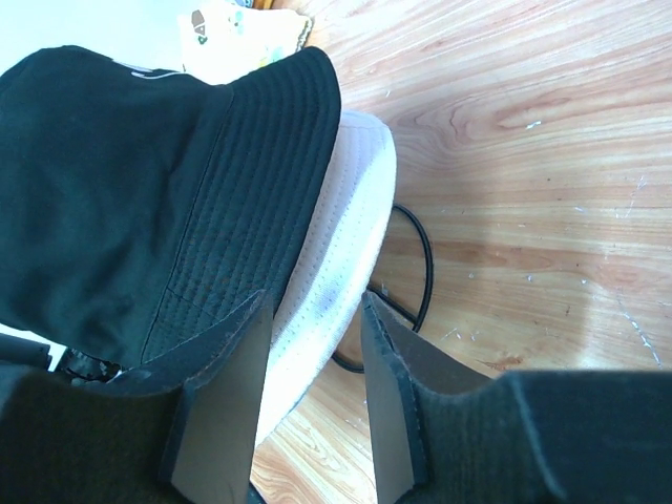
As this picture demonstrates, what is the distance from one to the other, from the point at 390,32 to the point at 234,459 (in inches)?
16.55

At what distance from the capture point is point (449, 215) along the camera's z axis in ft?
0.964

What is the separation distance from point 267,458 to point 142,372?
1.251 ft

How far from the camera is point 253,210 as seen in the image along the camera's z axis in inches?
7.17

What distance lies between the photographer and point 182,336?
0.600 feet

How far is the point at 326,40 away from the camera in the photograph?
0.518 metres

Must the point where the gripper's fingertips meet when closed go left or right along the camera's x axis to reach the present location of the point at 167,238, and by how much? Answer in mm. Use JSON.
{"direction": "left", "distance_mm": 70}

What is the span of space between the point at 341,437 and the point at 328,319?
20.9 centimetres

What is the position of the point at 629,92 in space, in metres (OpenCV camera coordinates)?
(0.158, -0.083, 0.215)

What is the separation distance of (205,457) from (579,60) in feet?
0.930

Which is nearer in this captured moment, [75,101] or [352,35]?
[75,101]

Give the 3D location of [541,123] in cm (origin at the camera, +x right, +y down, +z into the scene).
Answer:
(13.0, -7.9, 25.2)

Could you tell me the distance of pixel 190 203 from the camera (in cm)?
18.9

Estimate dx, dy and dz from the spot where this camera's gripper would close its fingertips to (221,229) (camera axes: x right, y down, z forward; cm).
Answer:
(-4.4, -2.9, 3.5)

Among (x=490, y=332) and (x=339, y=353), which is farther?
(x=339, y=353)

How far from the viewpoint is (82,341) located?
0.651ft

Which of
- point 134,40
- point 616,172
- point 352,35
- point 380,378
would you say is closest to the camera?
point 380,378

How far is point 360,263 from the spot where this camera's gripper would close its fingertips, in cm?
2.7

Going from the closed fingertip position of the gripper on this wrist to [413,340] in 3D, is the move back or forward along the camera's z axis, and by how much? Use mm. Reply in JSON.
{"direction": "back", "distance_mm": 51}

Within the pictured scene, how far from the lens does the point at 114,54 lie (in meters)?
0.678

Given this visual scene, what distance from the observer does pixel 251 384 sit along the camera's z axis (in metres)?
0.113

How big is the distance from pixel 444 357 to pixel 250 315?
0.056m

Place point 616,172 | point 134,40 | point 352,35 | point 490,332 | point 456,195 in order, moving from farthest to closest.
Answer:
point 134,40 > point 352,35 > point 456,195 > point 490,332 > point 616,172

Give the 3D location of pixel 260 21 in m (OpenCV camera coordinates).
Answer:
(-0.108, -0.343, 0.609)

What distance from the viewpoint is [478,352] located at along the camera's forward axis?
0.250 m

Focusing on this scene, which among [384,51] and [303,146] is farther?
[384,51]

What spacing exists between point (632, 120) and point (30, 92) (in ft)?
0.956
